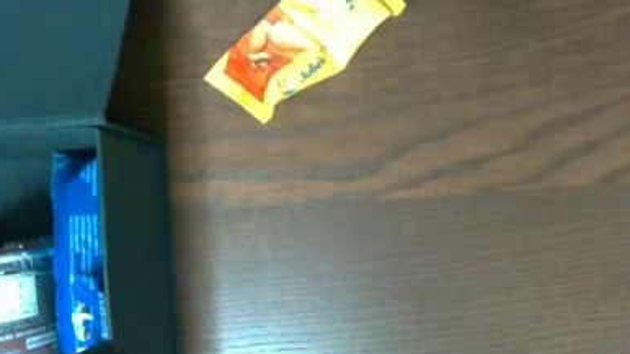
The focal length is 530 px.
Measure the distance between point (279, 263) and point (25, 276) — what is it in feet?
0.460

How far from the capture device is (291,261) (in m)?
0.346

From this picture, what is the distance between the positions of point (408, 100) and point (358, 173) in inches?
2.28

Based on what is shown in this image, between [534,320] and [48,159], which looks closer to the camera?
[534,320]

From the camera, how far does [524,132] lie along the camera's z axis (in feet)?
1.088

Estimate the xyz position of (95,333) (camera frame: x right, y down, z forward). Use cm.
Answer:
(-12.1, 8.8, 30.9)

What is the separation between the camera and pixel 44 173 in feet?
1.196

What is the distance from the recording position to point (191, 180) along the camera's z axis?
0.355 metres

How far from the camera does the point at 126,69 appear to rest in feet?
1.193

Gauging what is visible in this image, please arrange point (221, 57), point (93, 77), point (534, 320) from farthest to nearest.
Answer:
point (221, 57)
point (534, 320)
point (93, 77)

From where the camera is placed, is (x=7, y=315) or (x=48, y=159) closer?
(x=7, y=315)

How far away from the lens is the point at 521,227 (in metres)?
0.329

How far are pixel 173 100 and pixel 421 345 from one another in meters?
0.226

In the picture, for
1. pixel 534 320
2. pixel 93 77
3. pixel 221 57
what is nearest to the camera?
pixel 93 77

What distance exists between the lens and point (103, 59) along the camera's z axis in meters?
0.297

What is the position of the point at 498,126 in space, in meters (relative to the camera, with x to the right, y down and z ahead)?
(0.120, -0.033, 0.334)

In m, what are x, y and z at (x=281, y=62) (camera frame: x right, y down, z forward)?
(-0.019, -0.068, 0.324)

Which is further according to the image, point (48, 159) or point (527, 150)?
point (48, 159)

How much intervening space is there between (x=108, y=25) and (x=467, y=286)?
0.263 metres

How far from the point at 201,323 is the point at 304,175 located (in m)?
0.116

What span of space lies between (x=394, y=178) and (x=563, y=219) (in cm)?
11.4

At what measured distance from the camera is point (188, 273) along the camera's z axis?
0.353m

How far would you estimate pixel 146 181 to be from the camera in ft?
1.076
